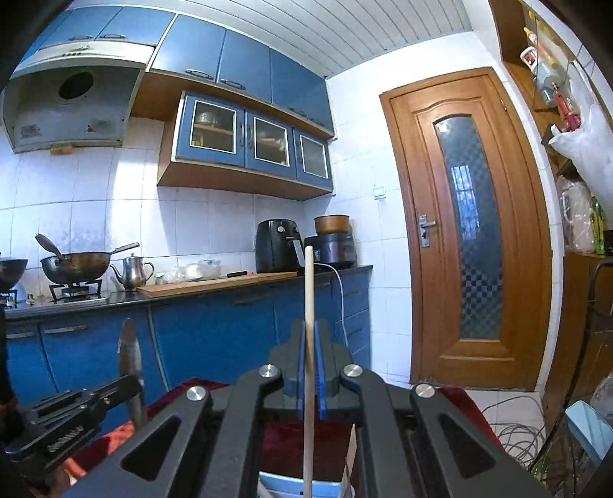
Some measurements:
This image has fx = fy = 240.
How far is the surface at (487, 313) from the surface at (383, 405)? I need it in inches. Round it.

53 in

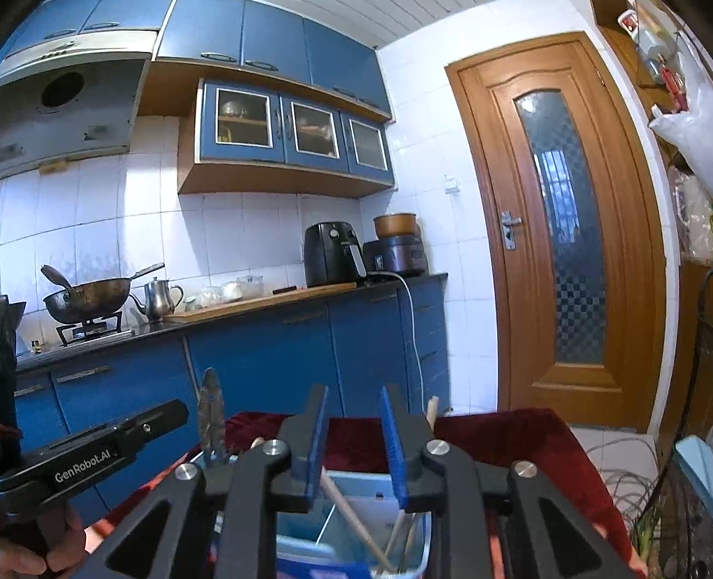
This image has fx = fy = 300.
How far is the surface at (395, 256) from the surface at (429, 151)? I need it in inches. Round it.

25 in

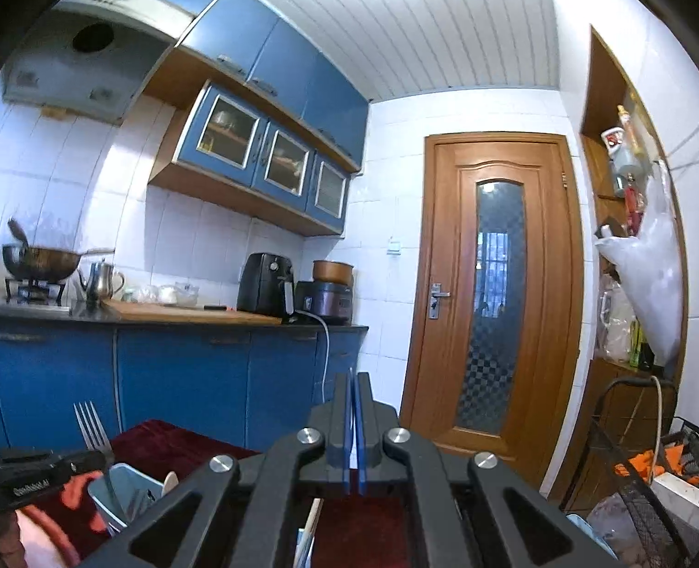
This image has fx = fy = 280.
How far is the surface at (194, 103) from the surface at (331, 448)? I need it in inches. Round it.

49 in

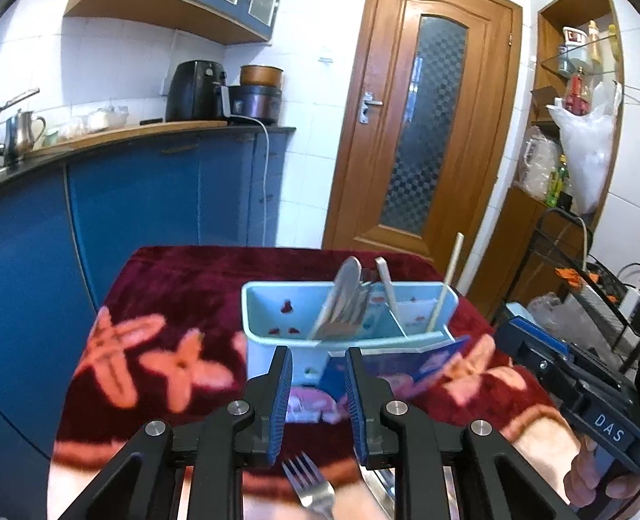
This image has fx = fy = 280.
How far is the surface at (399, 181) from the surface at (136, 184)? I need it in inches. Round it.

49 in

